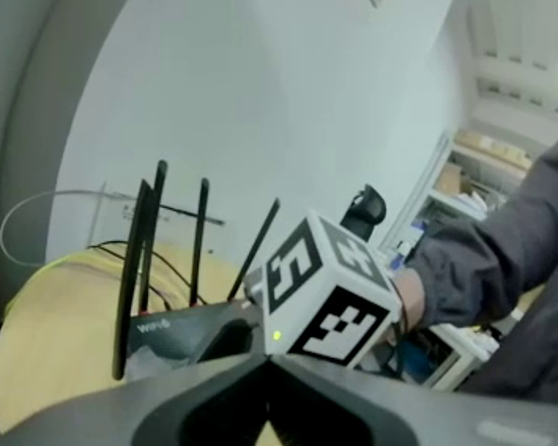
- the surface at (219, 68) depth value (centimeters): 45
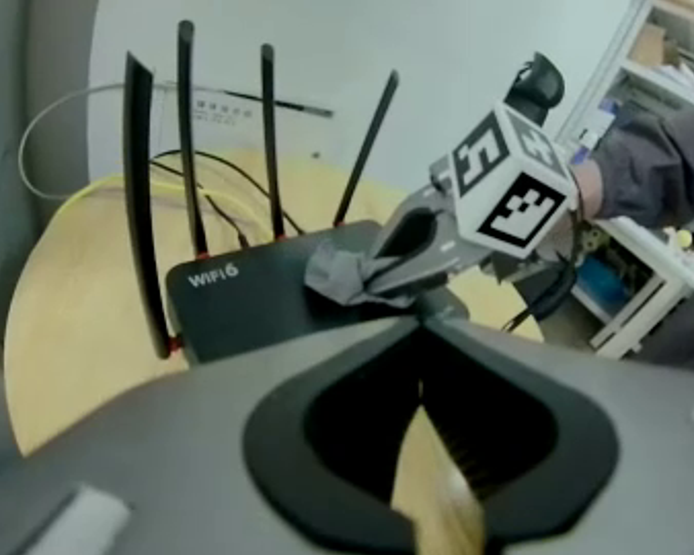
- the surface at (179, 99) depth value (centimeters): 16
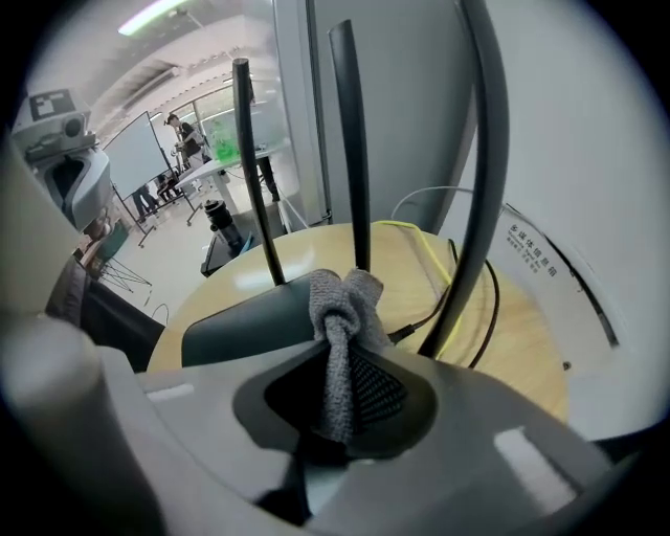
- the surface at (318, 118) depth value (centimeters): 20
